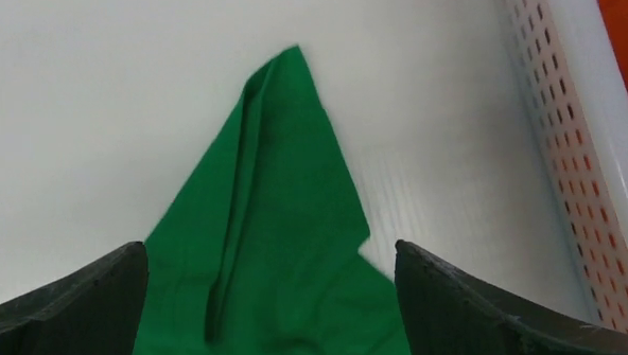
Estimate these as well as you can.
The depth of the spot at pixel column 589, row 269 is 22.3 cm.
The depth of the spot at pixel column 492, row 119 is 24.8 cm.
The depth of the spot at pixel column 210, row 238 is 23.3 cm.
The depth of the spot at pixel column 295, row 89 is 24.1 cm.
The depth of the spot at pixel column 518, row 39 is 22.6 cm.
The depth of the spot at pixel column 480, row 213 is 24.4 cm.
